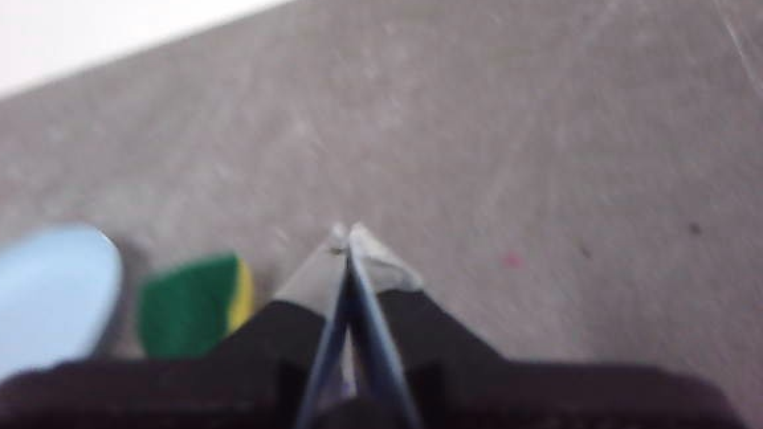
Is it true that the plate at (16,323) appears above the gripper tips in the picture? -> no
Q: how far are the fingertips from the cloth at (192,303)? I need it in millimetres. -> 231 mm
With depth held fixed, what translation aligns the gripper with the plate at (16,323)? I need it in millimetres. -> 238 mm left / 213 mm down
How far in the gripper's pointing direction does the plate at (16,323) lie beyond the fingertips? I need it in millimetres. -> 236 mm
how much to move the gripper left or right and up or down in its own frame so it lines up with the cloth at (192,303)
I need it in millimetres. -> 87 mm left / 140 mm down
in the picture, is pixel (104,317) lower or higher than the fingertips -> lower
